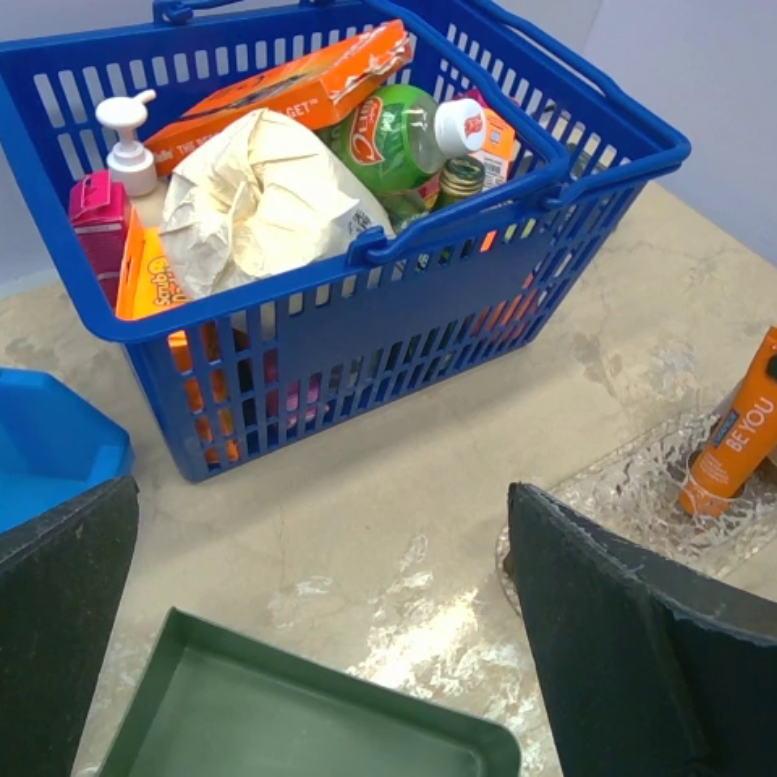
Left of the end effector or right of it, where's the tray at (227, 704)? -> Left.
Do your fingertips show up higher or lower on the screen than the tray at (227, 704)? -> In the 2D image, the fingertips appear higher than the tray at (227, 704).
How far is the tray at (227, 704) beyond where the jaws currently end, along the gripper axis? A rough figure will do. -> 1 inch.
